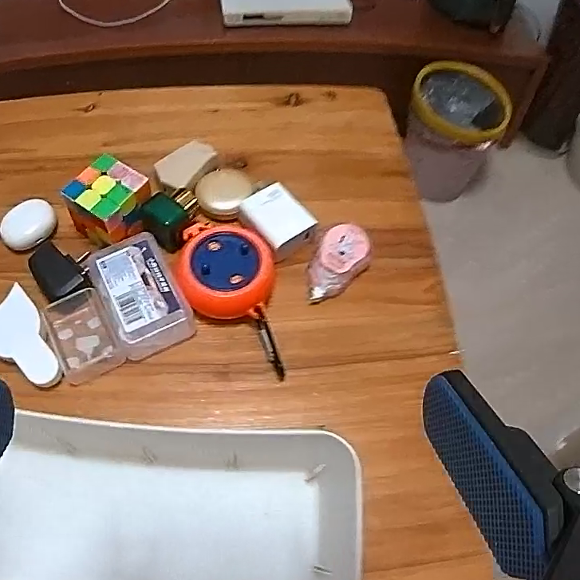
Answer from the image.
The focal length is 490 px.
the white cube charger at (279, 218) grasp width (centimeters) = 6.0
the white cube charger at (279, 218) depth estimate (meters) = 0.404
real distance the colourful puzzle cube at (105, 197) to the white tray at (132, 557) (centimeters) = 27.3
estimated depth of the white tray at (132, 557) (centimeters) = 27.8
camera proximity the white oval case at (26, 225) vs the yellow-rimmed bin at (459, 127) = white oval case
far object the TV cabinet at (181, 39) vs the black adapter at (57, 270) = TV cabinet
